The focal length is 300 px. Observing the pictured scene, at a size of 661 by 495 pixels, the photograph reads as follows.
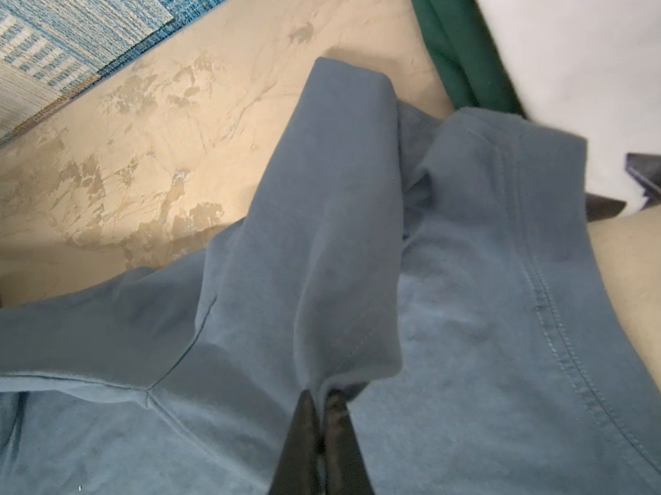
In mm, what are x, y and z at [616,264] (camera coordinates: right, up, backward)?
(149, -8, -166)

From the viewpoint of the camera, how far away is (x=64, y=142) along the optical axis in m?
0.359

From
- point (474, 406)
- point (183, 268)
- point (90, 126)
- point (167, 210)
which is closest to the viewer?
point (474, 406)

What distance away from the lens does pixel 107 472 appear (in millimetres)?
285

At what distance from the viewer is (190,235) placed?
27.4cm

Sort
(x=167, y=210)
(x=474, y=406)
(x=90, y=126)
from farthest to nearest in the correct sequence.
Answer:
(x=90, y=126), (x=167, y=210), (x=474, y=406)

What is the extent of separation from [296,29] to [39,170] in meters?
0.373

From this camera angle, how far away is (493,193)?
6.25 inches

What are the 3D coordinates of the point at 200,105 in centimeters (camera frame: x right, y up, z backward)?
(-12.4, 12.6, -28.2)

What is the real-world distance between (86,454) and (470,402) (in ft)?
1.183

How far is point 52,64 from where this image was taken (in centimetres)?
34.2

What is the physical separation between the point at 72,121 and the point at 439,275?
445 millimetres

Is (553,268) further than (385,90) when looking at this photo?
No

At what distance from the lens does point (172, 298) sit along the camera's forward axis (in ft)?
0.838

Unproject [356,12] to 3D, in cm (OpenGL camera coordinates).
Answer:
(1.9, 16.8, -23.1)

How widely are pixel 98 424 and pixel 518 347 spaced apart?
0.372m

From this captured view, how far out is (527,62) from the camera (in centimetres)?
14.3

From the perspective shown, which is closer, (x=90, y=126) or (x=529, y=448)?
(x=529, y=448)

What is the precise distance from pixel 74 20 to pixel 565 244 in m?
0.464

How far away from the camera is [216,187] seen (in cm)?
26.7

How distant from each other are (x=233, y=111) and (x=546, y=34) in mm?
225

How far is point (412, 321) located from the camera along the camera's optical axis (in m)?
0.191

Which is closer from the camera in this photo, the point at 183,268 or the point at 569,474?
the point at 569,474
